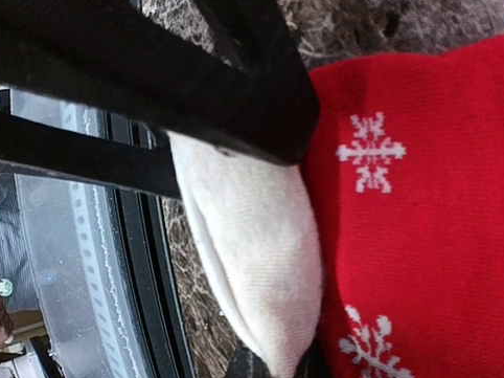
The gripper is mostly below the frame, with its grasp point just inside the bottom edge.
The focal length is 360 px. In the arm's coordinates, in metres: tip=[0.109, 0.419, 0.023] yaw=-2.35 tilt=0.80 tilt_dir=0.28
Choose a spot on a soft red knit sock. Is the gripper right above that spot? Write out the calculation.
Soft red knit sock: pixel (463, 168)
Going straight down, the gripper lands at: (291, 352)
Offset right in the image ≈ 0.034 m
Offset up in the image ≈ 0.046 m
Image right, in the arm's axes = (cos(yaw), sin(yaw)) = (cos(-2.35), sin(-2.35)) = (-0.703, -0.711)
Image up, in the arm's axes = (-sin(yaw), cos(yaw)) = (0.711, -0.703)
Move = offset right · image right + offset up · image up = 0.034 · (-0.703, -0.711) + 0.046 · (0.711, -0.703) = (0.009, -0.057) m
Target = tip + move = (0.109, 0.419) + (0.009, -0.057) = (0.118, 0.362) m
Distance to move = √(0.009² + (-0.057)²) = 0.058 m
Lined up (within 0.02 m)? 0.058 ≥ 0.02, so no
